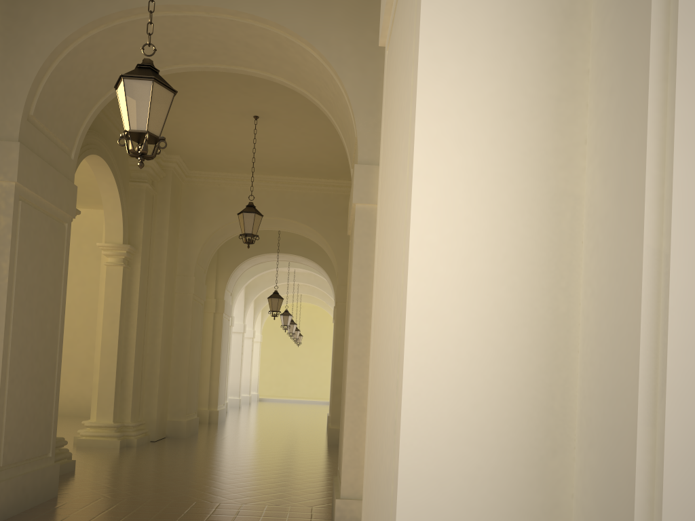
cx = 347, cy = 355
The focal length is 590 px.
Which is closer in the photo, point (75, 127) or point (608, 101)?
point (608, 101)

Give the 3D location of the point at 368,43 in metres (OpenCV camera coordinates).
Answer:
(0.23, -3.39, 6.47)

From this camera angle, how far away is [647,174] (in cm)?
152

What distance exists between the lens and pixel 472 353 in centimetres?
185

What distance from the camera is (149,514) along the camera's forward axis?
22.6 ft

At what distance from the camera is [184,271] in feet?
48.4

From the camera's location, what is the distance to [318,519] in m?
7.04

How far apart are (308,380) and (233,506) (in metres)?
33.9

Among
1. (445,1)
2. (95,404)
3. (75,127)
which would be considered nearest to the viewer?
(445,1)

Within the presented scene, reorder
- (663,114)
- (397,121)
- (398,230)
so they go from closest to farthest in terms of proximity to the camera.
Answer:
(663,114), (398,230), (397,121)

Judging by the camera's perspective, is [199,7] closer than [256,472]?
Yes

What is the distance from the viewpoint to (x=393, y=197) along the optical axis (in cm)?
243

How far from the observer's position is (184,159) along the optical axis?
13.9m

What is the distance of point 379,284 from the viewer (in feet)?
9.49

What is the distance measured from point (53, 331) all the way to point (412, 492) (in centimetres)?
674

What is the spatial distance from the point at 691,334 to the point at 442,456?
0.76 m

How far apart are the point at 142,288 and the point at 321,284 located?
15805 millimetres

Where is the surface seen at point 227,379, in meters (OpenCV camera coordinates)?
(-4.91, 1.00, 24.37)

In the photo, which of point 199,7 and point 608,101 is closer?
point 608,101

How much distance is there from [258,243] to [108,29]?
12.8m

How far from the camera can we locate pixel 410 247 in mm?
1856

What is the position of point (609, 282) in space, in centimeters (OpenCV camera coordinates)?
(74, -21, 168)

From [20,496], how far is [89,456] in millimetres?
4417
